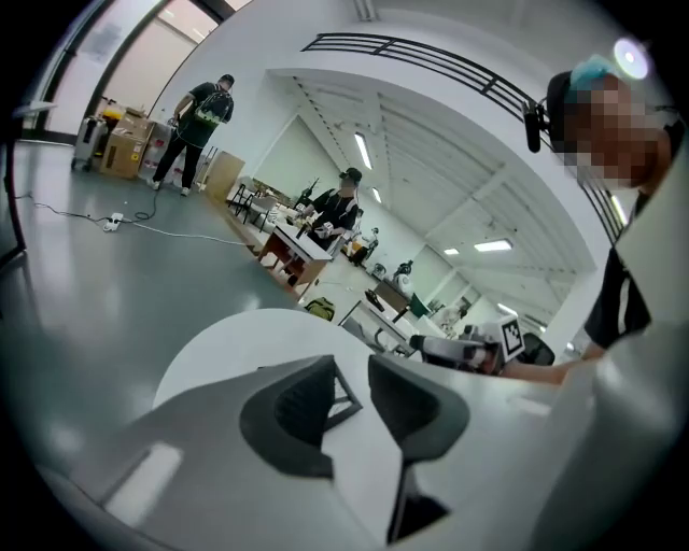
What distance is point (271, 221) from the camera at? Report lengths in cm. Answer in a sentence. From the lens, point (271, 221) is about 327.9cm away.
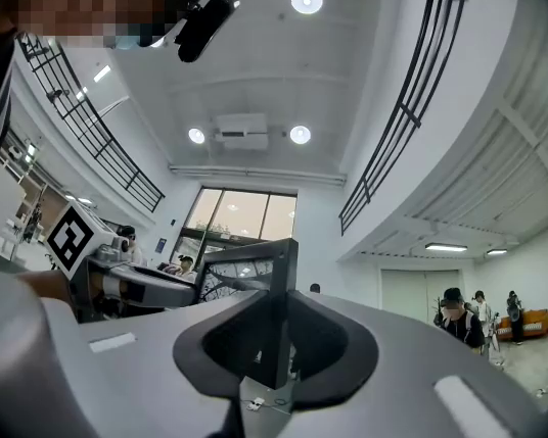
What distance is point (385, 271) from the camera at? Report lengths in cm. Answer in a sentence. From the lens, point (385, 271) is about 343.9cm away.
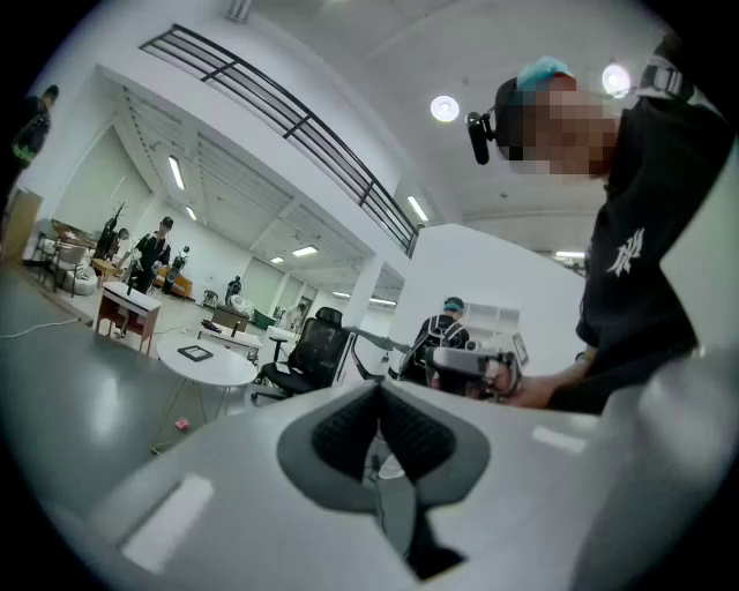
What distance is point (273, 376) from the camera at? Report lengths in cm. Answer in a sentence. From the lens, point (273, 376) is about 127.5cm away.
